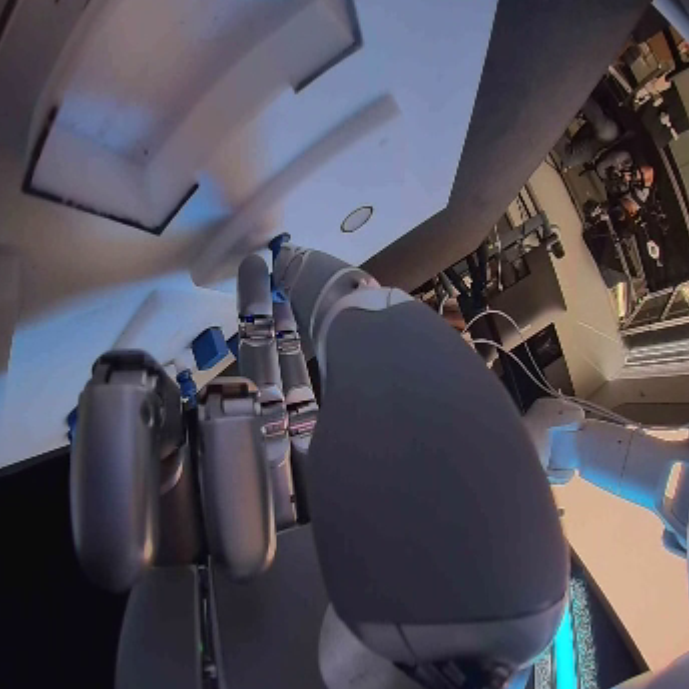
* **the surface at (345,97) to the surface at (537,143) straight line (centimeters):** 24
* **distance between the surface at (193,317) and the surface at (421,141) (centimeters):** 16
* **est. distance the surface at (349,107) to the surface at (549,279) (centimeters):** 161
